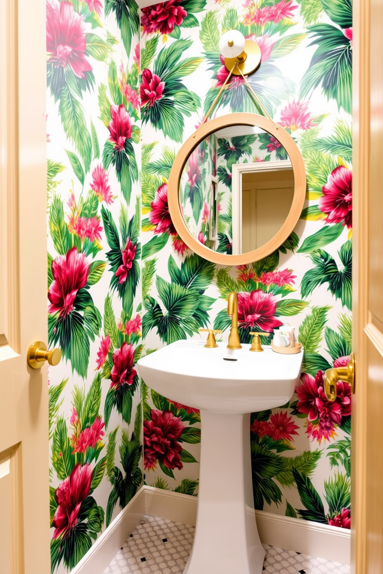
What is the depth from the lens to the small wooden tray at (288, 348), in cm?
154.9
